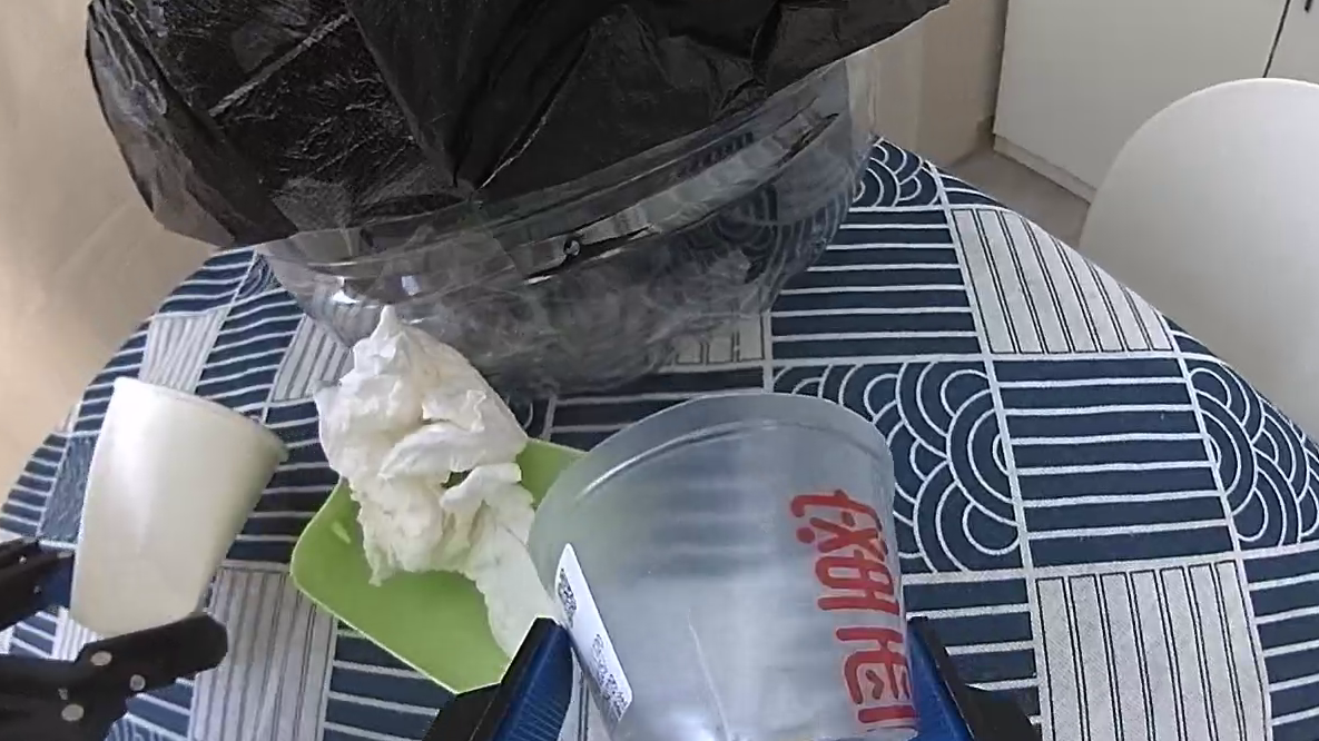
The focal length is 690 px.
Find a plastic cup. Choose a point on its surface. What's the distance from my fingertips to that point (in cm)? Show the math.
Where the fingertips would meet: pixel (727, 650), depth ≈ 12.9 cm
Plastic cup: pixel (715, 557), depth ≈ 10.3 cm
Ahead = object depth - fingertip depth = 10.3 - 12.9 = -2.6 cm
Right of the fingertips ≈ -0.2 cm
Down from the fingertips ≈ -2.2 cm
Straight-line distance = √(ahead² + right² + down²) = √((-2.6)² + (-0.2)² + (-2.2)²) = 3.4 cm
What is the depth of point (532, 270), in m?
0.155
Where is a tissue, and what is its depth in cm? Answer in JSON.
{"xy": [419, 432], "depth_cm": 15.8}
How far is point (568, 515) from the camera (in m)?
0.113
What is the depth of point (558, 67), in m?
0.102
